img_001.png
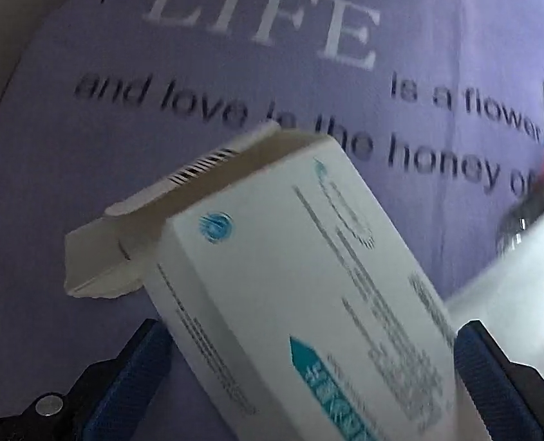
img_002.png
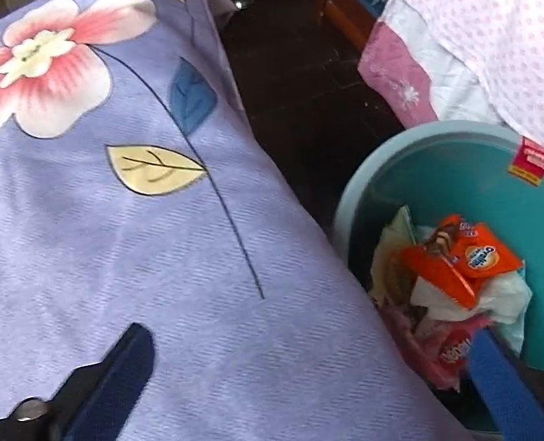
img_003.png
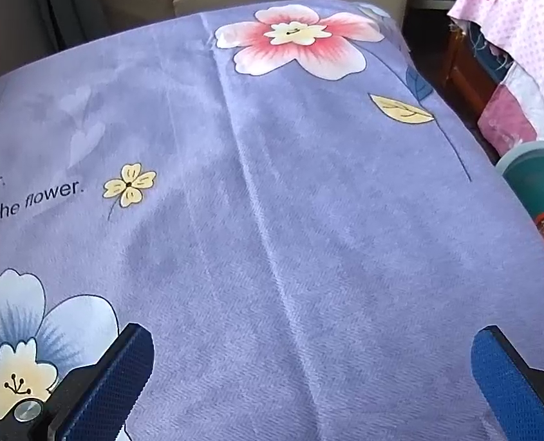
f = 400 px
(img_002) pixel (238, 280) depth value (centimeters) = 16.1
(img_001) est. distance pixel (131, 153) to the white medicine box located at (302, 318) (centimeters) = 8.2
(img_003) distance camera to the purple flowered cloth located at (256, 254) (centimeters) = 22.7
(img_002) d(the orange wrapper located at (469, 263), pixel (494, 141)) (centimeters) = 10.4
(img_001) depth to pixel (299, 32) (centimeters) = 15.6
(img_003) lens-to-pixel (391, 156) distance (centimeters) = 26.3
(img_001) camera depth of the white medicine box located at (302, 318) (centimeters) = 10.1
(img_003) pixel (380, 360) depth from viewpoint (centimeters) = 18.5
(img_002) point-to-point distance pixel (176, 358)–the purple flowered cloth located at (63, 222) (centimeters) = 8.4
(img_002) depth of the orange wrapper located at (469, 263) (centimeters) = 29.9
